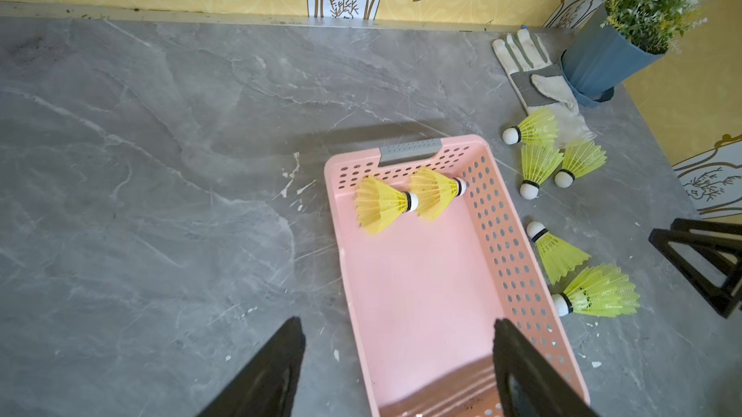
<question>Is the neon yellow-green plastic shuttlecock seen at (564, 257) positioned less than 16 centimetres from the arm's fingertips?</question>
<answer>No</answer>
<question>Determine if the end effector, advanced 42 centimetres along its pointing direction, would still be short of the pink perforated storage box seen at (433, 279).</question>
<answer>No</answer>
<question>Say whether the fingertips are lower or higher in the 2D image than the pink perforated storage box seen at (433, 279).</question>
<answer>Lower</answer>
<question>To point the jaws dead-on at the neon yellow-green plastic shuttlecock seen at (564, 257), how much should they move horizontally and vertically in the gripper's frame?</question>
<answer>Right 23.5 centimetres / down 17.1 centimetres</answer>
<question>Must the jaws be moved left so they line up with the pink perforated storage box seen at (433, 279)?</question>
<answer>No</answer>
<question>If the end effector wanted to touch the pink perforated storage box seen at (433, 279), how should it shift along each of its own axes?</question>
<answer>Right 5.2 centimetres / down 18.0 centimetres / forward 19.8 centimetres</answer>
